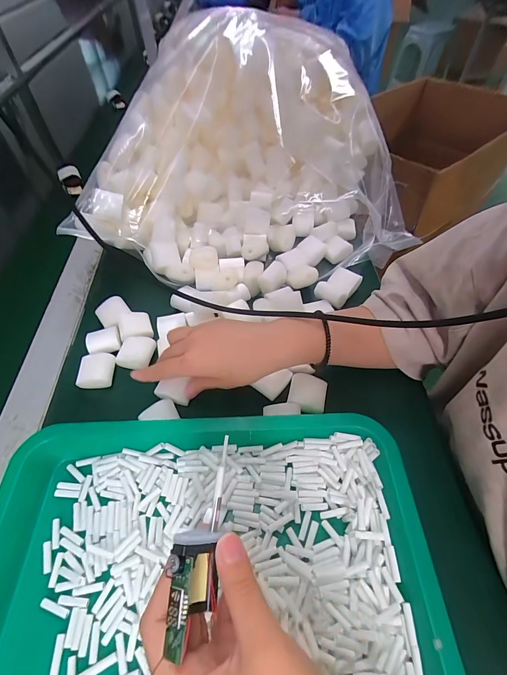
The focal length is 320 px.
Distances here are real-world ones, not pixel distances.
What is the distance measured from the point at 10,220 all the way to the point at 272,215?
1087 millimetres

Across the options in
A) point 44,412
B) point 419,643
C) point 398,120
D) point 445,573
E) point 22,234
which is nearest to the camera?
point 419,643

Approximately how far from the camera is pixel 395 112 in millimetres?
994

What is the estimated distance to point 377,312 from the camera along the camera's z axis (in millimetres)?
321

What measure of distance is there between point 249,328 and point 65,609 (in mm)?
259

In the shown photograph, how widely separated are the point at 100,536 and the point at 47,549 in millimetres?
43

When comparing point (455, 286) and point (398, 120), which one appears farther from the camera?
point (398, 120)

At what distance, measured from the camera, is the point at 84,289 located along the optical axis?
17.58 inches

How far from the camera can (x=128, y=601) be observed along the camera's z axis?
0.230 m

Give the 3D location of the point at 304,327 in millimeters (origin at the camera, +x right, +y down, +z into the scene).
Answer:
(46, -8, 296)

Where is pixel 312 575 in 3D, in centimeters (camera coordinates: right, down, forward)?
(4.3, 17.6, 23.2)

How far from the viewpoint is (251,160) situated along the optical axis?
0.534 meters

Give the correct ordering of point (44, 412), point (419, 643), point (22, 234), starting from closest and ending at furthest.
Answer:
point (419, 643) < point (44, 412) < point (22, 234)

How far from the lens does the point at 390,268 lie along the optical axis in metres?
0.359

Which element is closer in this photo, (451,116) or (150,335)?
(150,335)

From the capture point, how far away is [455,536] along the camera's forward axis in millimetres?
282

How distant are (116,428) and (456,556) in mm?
317

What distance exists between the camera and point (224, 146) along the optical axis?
0.520 m

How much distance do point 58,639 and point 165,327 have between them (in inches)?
10.90

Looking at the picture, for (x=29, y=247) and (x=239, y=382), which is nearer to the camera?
(x=239, y=382)

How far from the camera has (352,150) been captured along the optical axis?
49.0 centimetres

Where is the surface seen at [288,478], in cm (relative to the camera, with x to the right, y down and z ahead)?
(3.0, 12.4, 27.9)

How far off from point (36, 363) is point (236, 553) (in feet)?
1.062
